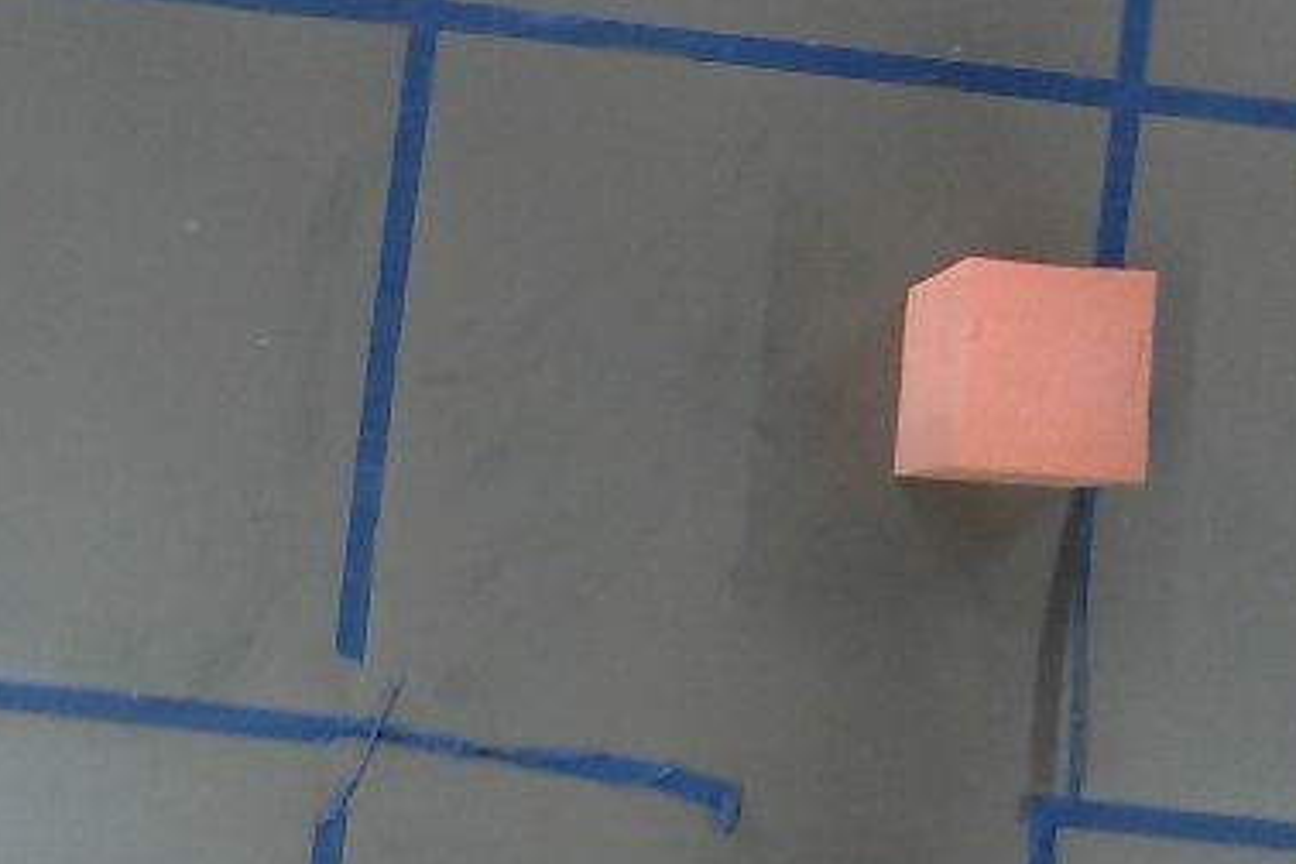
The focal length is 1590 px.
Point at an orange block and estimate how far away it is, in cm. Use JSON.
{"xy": [1026, 358], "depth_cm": 47.0}
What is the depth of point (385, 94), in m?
0.52
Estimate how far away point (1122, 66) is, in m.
0.53
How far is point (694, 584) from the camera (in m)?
0.53
